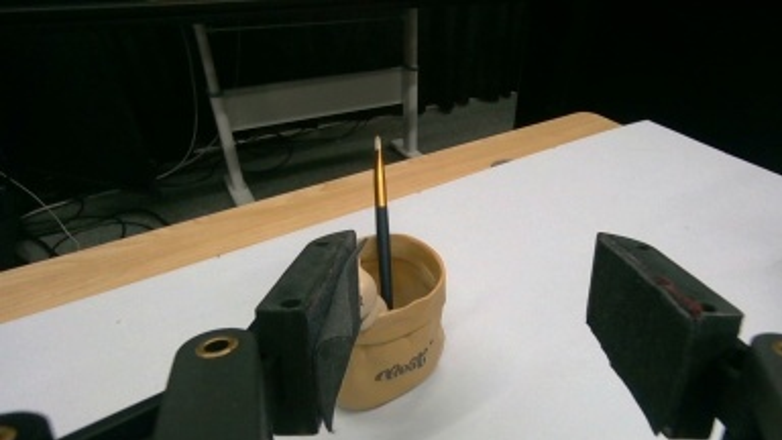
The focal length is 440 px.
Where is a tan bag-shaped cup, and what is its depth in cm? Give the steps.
Position in the image: (400, 345)
Edge pixels: (377, 406), (432, 248)
Size in the image = sqrt((432 - 377)^2 + (406 - 248)^2) = 167 px
True size ≈ 9.9 cm
Depth = focal length * true size / size in the image = 440 * 9.9 / 167 = 26.1 cm
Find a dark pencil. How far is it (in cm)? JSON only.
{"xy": [381, 218], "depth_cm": 26.2}
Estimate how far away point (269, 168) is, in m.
1.856
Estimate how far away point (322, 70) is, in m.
1.876
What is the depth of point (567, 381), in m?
0.288
